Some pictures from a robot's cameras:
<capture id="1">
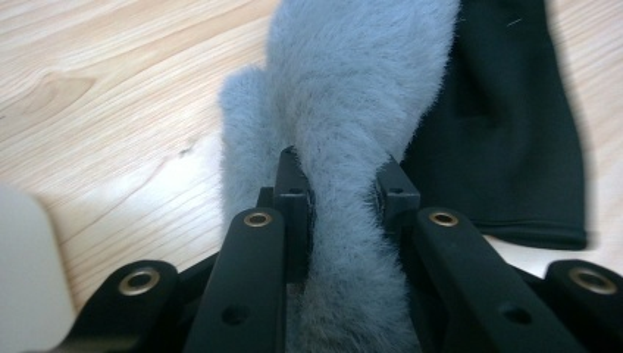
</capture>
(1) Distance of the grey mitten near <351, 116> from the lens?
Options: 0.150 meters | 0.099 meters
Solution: 0.099 meters
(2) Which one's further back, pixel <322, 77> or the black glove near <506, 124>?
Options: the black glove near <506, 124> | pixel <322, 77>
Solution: the black glove near <506, 124>
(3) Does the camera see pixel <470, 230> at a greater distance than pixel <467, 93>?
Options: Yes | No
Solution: No
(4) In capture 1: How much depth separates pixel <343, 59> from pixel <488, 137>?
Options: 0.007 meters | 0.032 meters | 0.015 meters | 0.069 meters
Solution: 0.032 meters
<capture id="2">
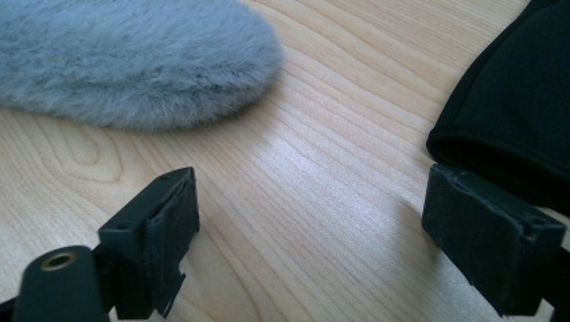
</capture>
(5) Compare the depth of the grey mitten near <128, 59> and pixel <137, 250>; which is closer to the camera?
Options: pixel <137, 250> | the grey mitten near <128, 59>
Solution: pixel <137, 250>
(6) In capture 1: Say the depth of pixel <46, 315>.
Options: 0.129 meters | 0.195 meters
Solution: 0.129 meters
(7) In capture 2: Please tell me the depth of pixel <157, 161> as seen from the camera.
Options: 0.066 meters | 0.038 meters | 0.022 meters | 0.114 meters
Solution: 0.114 meters
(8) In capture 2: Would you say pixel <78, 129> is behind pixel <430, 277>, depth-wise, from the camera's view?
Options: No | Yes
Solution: Yes
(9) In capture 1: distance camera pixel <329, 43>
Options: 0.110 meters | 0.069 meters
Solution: 0.110 meters
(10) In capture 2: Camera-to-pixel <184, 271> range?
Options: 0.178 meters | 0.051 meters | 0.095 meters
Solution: 0.095 meters
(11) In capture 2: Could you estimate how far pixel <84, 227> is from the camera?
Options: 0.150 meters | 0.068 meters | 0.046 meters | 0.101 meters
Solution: 0.101 meters
